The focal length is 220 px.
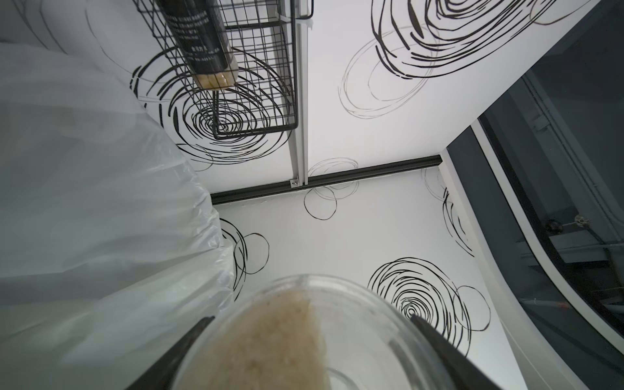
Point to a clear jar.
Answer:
[357,323]

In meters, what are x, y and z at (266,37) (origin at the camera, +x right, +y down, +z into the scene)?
(-0.066, -0.227, 0.329)

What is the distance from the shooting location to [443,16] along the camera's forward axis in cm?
34.8

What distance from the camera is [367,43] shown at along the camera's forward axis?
36.6 centimetres

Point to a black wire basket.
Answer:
[259, 67]

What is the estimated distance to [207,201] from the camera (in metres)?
0.217

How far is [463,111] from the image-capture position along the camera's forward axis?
59.0 cm

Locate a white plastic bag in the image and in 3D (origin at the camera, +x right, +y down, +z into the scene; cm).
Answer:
[101, 202], at (-16.3, 0.4, 17.0)

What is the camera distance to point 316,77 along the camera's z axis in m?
0.408

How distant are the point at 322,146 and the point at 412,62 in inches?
10.88

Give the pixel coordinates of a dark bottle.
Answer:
(199, 40)

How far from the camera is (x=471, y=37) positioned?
39.2cm

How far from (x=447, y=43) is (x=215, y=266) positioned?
0.508 meters

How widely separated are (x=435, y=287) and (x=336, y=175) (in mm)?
463

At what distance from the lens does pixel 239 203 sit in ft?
2.509

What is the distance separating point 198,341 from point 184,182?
152mm

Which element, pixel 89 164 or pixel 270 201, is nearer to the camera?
pixel 89 164

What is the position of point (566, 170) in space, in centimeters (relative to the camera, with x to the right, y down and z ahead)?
(191.6, -19.4, 161.6)

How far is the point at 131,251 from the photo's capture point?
203mm

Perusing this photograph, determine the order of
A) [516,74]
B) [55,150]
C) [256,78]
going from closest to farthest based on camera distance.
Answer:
[55,150] → [256,78] → [516,74]

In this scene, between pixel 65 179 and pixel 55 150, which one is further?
pixel 65 179
